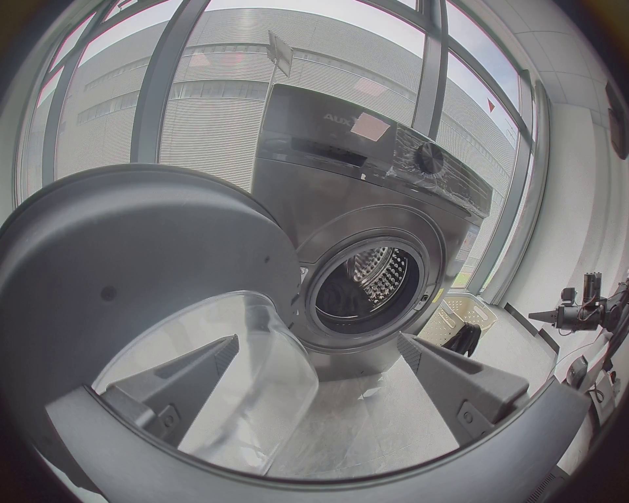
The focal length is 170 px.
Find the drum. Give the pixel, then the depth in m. x=367, y=289, 0.595 m
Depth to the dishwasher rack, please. no dishwasher rack in view
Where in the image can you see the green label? not in frame
